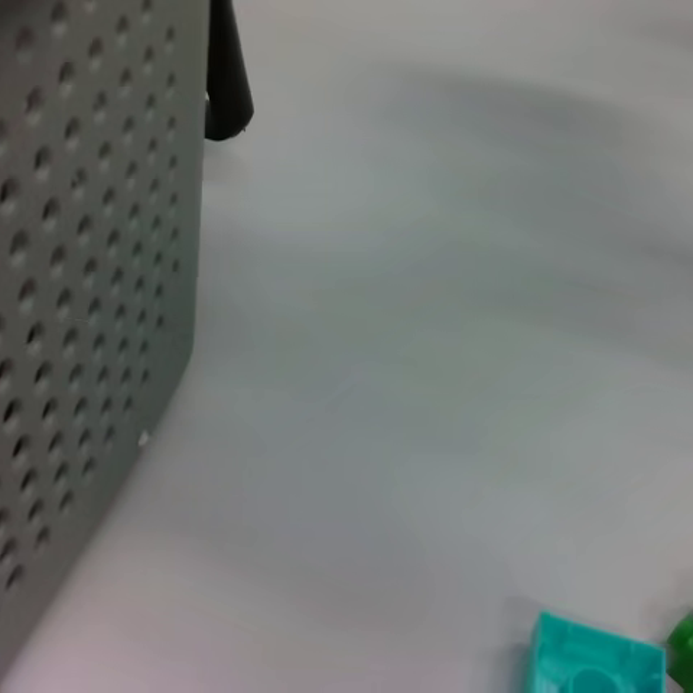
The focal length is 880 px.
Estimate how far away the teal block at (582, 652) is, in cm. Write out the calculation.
True size ≈ 3.4 cm
Endpoints: (530, 652), (664, 652)
Size in pixels = 664 − 530 = 134 px
Depth = focal length × true size / size in pixels = 880 × 3.4 / 134 = 22.3 cm
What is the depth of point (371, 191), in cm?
35.7
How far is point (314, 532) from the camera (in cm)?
23.9
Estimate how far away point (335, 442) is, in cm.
26.2
